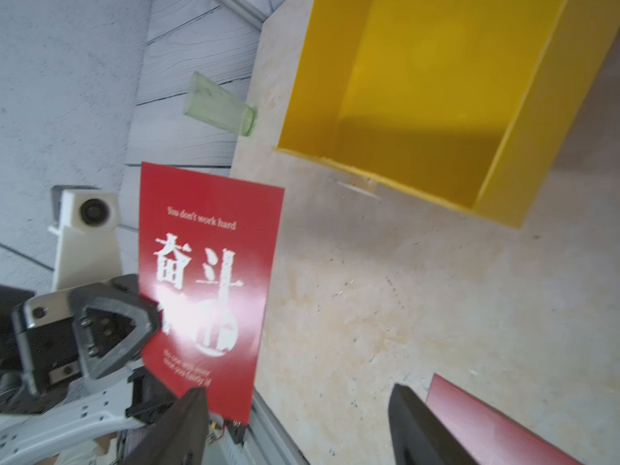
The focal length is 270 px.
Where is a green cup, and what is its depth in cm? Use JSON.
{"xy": [219, 105], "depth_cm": 56.6}
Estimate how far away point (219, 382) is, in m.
0.16
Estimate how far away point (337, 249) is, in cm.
34.1
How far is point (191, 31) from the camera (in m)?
0.66
